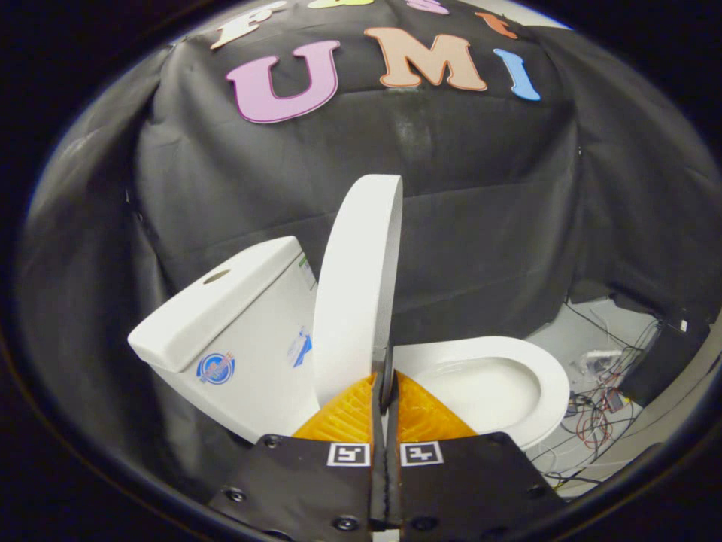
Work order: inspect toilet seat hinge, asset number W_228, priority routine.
Query: Distance of the lid located at column 358, row 286 from the lens in centimetres? Round it. Reply in plain English.
Result: 13 cm.
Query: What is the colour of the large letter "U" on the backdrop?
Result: Purple
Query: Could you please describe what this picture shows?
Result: A fisheye view shows a gripper with yellow-orange fingers in front of a white toilet with its lid raised, set against black fabric decorated with colourful letters.
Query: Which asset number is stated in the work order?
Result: W_228
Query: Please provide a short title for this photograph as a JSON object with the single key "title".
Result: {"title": "Robotic Gripper at a Toilet Before a Dark Backdrop"}
